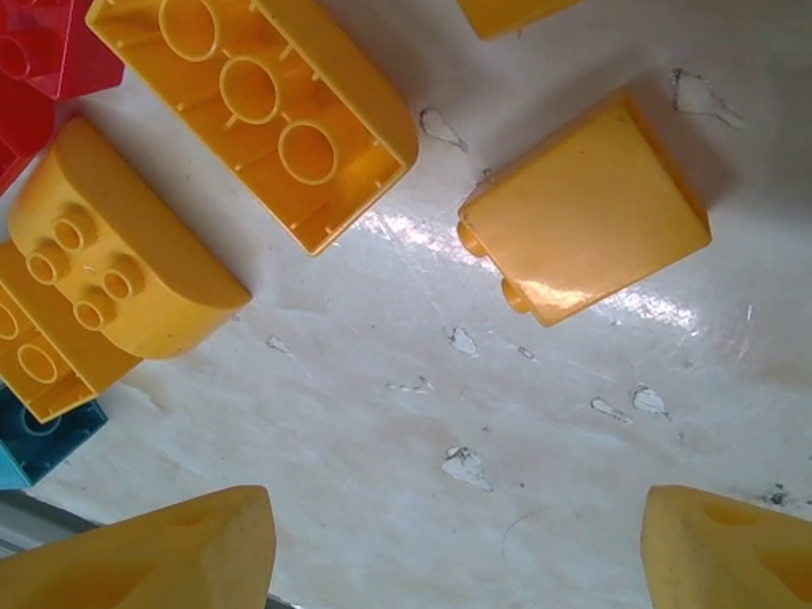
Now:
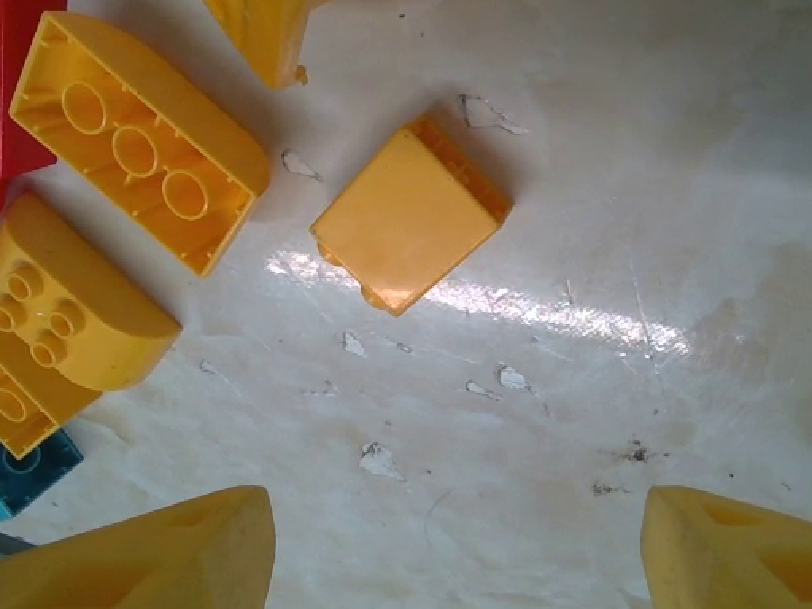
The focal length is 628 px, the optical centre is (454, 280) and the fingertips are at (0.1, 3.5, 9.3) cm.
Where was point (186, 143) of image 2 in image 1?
[324, 90]
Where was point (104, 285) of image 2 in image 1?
[164, 239]
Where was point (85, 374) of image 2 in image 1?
[133, 340]
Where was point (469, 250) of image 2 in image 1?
[664, 264]
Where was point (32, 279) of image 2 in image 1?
[85, 226]
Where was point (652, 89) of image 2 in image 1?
out of view
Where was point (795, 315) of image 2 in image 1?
out of view
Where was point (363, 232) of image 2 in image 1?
[529, 226]
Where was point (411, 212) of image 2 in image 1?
[601, 210]
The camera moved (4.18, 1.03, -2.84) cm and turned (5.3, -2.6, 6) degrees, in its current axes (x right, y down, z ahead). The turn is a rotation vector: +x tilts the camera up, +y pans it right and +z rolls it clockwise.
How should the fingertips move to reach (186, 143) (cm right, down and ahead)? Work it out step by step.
Same point in image 1: (324, 90)
Lens distortion: small
Corrected for the turn = (324, 90) rotated by (-5.3, 2.6, -6) degrees = (340, 166)
Disparity in x = 340 - 186 = 154 px
Pixels from centre = 340 - 454 = -114 px
Depth = (focal length × move right - pixels from centre × move ahead) / disparity = (628 × 4.18 - (-114) × (-2.84)) / 154 = (2625.04 - 323.76) / 154 = 2301.28 / 154 = 14.9 cm
Right of the camera = (x - centre x) × depth / focal length = (186 - 454) × 14.9 / 628 = -6.4 cm
Down from the camera = (y - centre y) × depth / focal length = (143 - 280) × 14.9 / 628 = -3.3 cm
Offset = (right, down, depth) - fingertips = (-6.4, -3.3, 14.9) - (0.1, 3.5, 9.3) = (-6.5, -6.8, 5.6) cm
Between the fingers? no
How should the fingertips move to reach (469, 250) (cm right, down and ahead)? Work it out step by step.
Same point in image 1: (664, 264)
Lens distortion: small
Corrected for the turn = (664, 264) rotated by (-5.3, 2.6, -6) degrees = (696, 299)
Disparity in x = 696 - 469 = 227 px
Pixels from centre = 696 - 454 = 242 px
Depth = (focal length × move right - pixels from centre × move ahead) / disparity = (628 × 4.18 - 242 × (-2.84)) / 227 = (2625.04 - (-687.28)) / 227 = 3312.32 / 227 = 14.6 cm
Right of the camera = (x - centre x) × depth / focal length = (469 - 454) × 14.6 / 628 = 0.3 cm
Down from the camera = (y - centre y) × depth / focal length = (250 - 280) × 14.6 / 628 = -0.7 cm
Offset = (right, down, depth) - fingertips = (0.3, -0.7, 14.6) - (0.1, 3.5, 9.3) = (0.2, -4.2, 5.3) cm
Between the fingers? no
